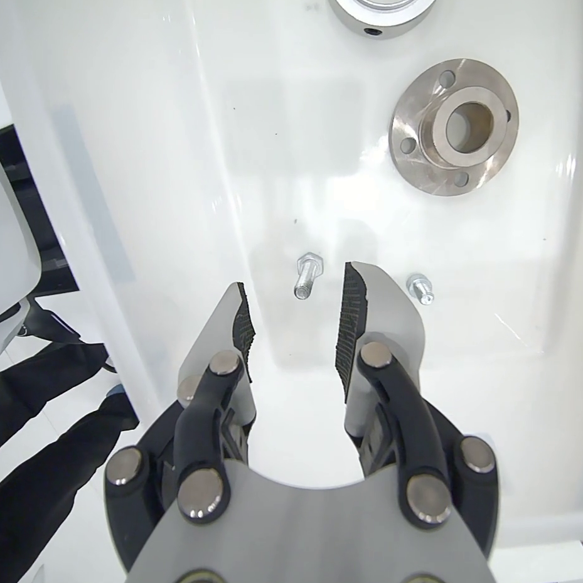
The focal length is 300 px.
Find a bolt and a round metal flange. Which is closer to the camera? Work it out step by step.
Bolt: at (310, 265), depth ≈ 16.7 cm
Round metal flange: at (469, 92), depth ≈ 11.1 cm
Compare the depths: 11.1 < 16.7
Closer to the camera: round metal flange
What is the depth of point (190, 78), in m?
0.140
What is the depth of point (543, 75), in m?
0.123
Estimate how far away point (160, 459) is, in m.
0.070
